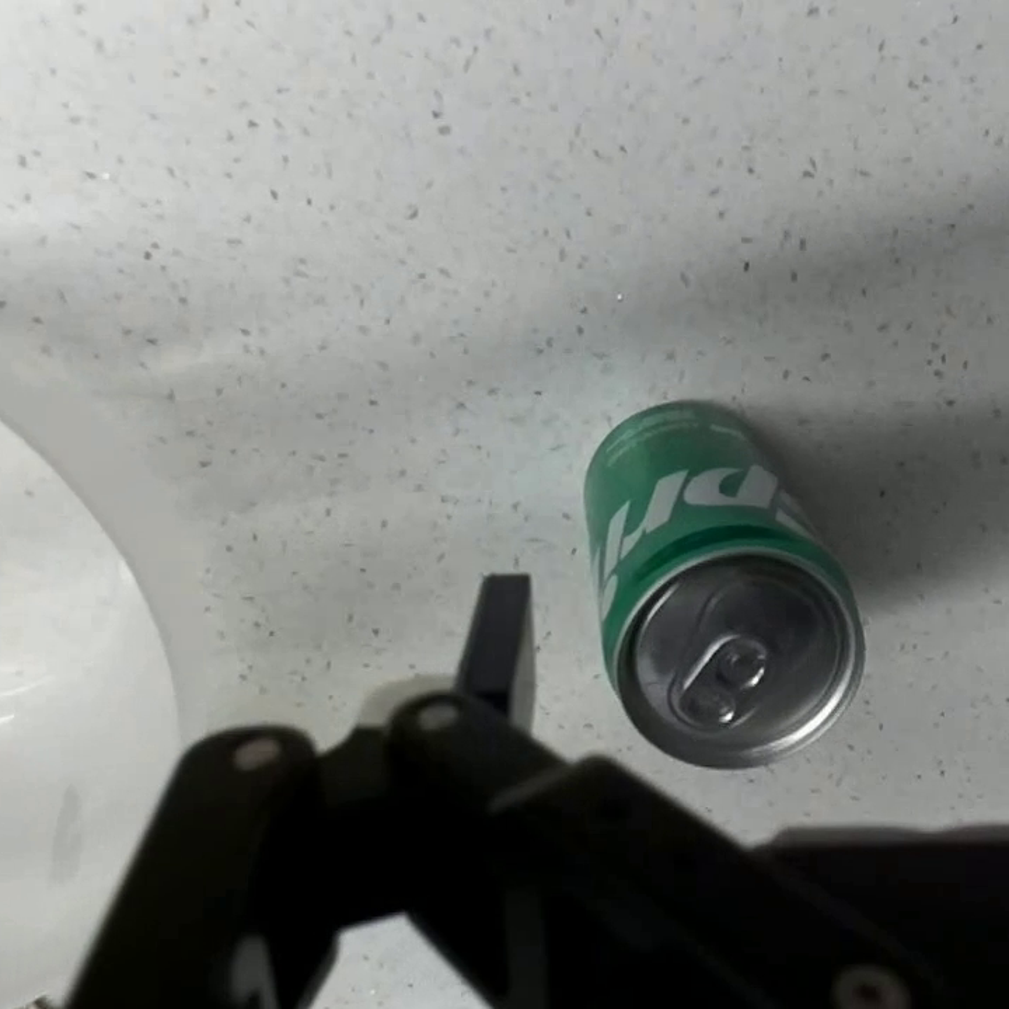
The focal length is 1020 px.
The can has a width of 2 in.
